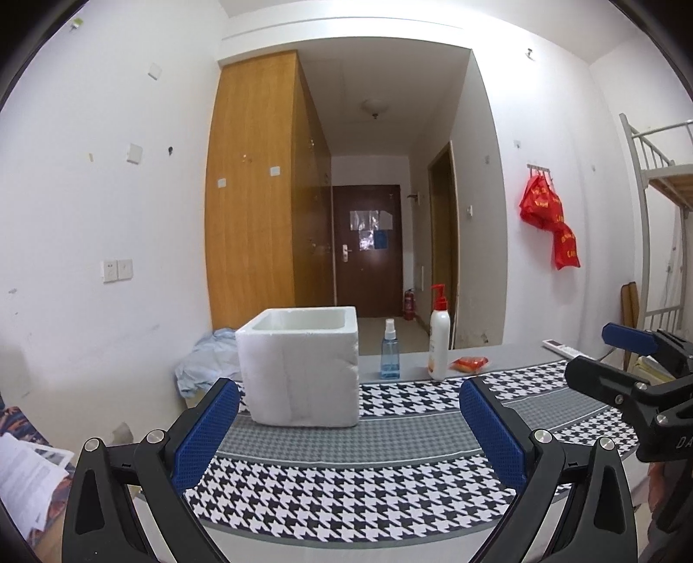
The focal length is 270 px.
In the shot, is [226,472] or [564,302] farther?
[564,302]

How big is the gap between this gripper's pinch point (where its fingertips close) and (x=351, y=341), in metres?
0.233

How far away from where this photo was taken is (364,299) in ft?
13.447

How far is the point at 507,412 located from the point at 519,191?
5.586ft

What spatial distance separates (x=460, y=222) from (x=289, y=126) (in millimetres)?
1544

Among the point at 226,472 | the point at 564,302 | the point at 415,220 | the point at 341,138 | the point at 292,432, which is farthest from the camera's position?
the point at 415,220

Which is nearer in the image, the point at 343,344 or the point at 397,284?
the point at 343,344

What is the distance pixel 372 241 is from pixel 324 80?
2.509 m

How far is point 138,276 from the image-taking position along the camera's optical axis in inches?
36.14

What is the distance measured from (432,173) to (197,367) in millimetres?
2882

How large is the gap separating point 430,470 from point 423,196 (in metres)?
3.337

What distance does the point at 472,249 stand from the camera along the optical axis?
6.132 feet

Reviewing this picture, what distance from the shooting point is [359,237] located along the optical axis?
394.5 cm

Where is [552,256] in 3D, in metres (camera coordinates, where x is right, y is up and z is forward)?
(1.315, 0.287, 1.331)

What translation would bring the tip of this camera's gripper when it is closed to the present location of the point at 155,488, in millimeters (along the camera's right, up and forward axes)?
(-50, -14, -88)

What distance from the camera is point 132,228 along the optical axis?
85.5 cm

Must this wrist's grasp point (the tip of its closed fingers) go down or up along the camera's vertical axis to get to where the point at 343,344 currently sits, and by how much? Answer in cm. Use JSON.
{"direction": "down", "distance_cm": 2.5}

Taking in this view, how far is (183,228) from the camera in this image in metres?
1.253

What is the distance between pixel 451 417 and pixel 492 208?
1550 millimetres

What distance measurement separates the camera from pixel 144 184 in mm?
879

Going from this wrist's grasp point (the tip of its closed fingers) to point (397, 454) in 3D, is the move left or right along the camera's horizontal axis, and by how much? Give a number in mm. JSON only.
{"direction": "right", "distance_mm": 68}

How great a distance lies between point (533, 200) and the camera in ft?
3.911

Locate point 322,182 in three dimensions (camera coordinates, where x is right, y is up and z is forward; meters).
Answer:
(-0.303, 1.376, 2.859)

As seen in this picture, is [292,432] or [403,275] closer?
[292,432]

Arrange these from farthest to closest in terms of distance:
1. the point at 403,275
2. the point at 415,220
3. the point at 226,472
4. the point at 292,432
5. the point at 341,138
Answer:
the point at 403,275 > the point at 415,220 > the point at 341,138 > the point at 292,432 > the point at 226,472

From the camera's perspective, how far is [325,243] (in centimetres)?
303.4

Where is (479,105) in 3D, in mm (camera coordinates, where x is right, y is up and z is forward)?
(907, 1364, 1312)
